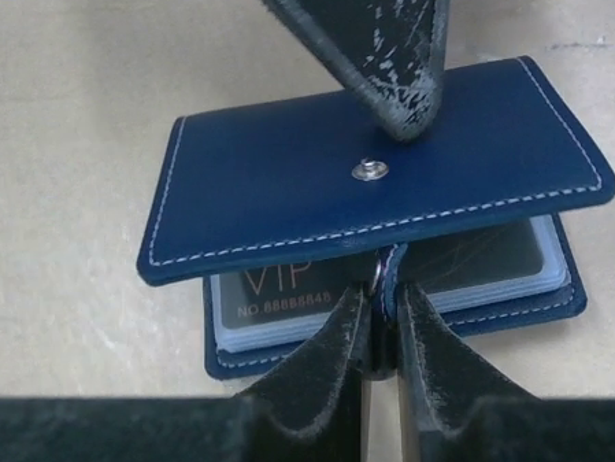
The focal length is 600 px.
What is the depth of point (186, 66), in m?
0.196
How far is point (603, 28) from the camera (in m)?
0.194
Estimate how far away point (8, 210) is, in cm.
18.6
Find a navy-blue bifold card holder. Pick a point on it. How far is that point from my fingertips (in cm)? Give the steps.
Where the fingertips would meet: at (382, 291), depth ≈ 15.0 cm
Navy-blue bifold card holder: at (267, 200), depth ≈ 13.8 cm
Forward = object depth - fingertip depth = 13.8 - 15.0 = -1.2 cm
Right of the fingertips ≈ -2.6 cm
Down from the fingertips ≈ -2.2 cm
Total distance = √(forward² + right² + down²) = √((-1.2)² + (-2.6)² + (-2.2)²) = 3.6 cm
